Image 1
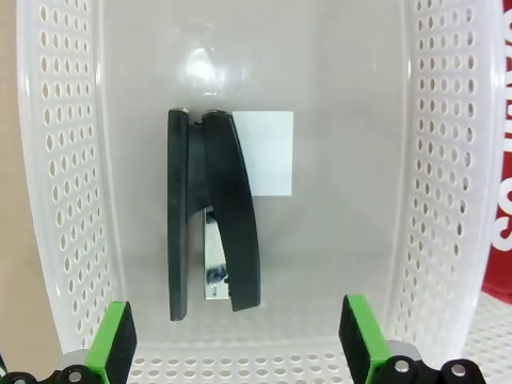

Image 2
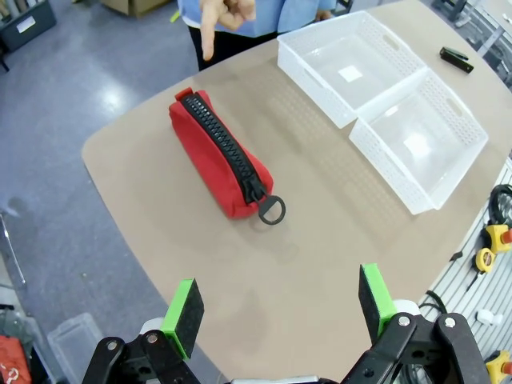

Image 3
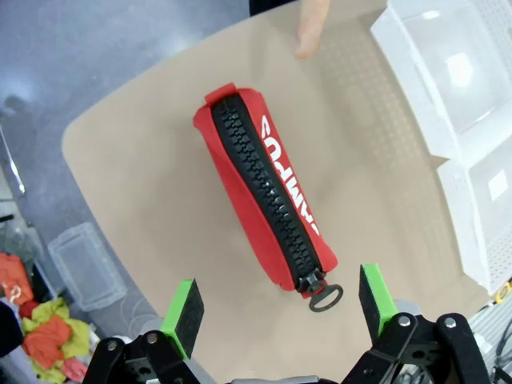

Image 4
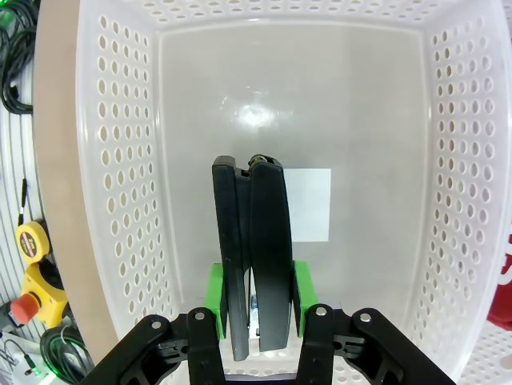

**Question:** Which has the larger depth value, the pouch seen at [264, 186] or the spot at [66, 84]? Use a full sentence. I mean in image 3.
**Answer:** Of the pouch seen at [264, 186] and the spot at [66, 84], the more remote from the camera is the spot at [66, 84].

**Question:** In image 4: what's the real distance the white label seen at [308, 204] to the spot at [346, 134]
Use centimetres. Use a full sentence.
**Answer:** The white label seen at [308, 204] and the spot at [346, 134] sit about 5.2cm from each other.

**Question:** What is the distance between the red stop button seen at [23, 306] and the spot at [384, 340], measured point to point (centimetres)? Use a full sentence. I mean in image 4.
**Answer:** The Euclidean distance from the red stop button seen at [23, 306] to the spot at [384, 340] measures 43.4cm.

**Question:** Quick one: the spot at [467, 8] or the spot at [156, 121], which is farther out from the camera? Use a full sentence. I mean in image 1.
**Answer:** Out of the spot at [156, 121] and the spot at [467, 8], the one further from the camera is the spot at [156, 121].

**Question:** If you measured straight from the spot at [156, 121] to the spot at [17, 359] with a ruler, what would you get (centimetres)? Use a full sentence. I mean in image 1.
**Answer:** Measured point to point, the spot at [156, 121] and the spot at [17, 359] are 22.8cm apart.

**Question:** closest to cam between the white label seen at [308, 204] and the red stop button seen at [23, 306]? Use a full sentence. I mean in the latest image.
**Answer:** Between the red stop button seen at [23, 306] and the white label seen at [308, 204], the nearer to the camera turns out to be the white label.

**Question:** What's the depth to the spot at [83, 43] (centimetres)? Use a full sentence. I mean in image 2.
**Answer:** The distance between the lens and the spot at [83, 43] is 171.3cm.

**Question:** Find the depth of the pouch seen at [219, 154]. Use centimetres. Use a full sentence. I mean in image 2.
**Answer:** The estimated depth of the pouch seen at [219, 154] from the camera is 38.8cm.

